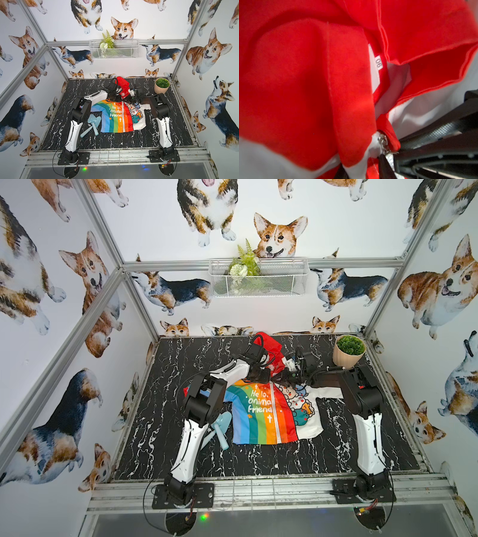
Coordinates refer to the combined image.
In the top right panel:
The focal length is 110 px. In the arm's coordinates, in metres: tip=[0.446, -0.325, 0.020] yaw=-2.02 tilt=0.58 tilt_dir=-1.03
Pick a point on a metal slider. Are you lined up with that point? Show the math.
Metal slider: at (383, 143)
Going straight down, the gripper lands at: (366, 160)
Error right in the image ≈ 0.011 m
Error up in the image ≈ 0.015 m
Image right, in the arm's axes = (cos(yaw), sin(yaw)) = (cos(-2.02), sin(-2.02)) = (-0.434, -0.901)
Image up, in the arm's axes = (-sin(yaw), cos(yaw)) = (0.901, -0.434)
Move = error right × image right + error up × image up = 0.011 × (-0.434, -0.901) + 0.015 × (0.901, -0.434) = (0.009, -0.016) m
Goal = tip + move = (0.446, -0.325) + (0.009, -0.016) = (0.455, -0.341) m
Length of the move = √(0.009² + (-0.016)²) = 0.018 m
Lined up (within 0.02 m)? 0.018 < 0.02, so yes
